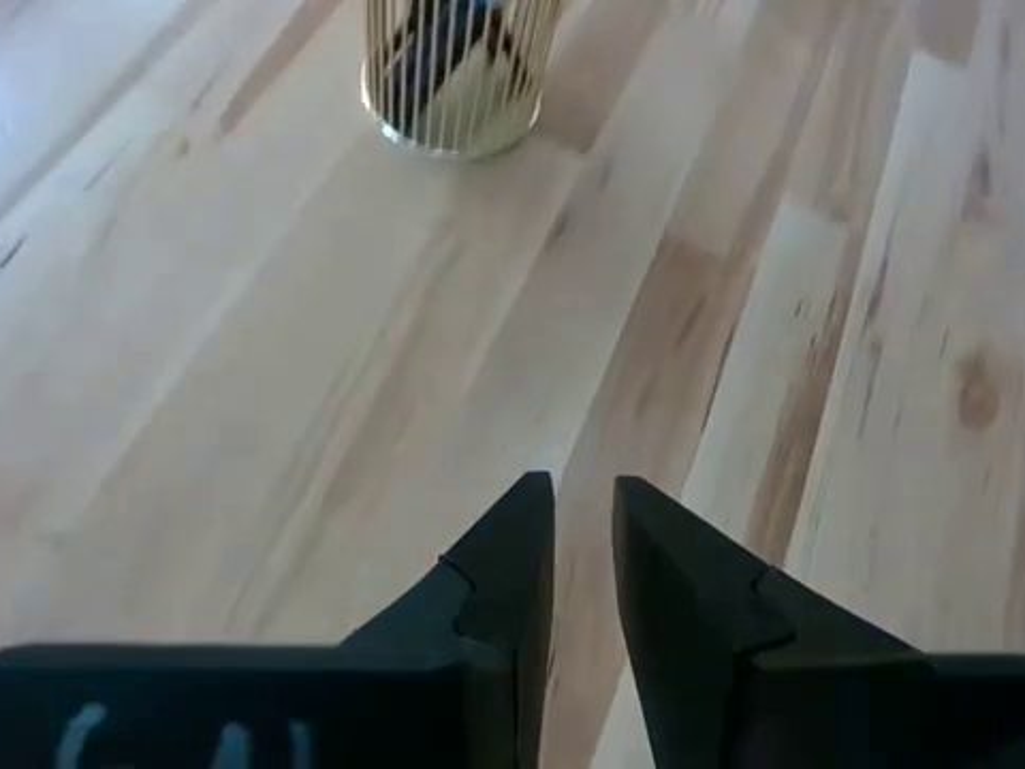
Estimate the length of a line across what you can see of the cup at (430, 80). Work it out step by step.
True size: about 7.3 cm
Edges: (361, 80), (541, 80)
Apparent size = 541 - 361 = 180 px
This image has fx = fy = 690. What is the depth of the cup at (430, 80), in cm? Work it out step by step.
Depth = focal length * true size / apparent size = 690 * 7.3 / 180 = 28.0 cm
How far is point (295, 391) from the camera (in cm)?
24.3
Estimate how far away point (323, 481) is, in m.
0.233
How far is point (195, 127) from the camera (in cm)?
27.7
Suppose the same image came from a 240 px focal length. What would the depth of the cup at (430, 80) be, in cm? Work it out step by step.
Depth = focal length * true size / apparent size = 240 * 7.3 / 180 = 9.7 cm
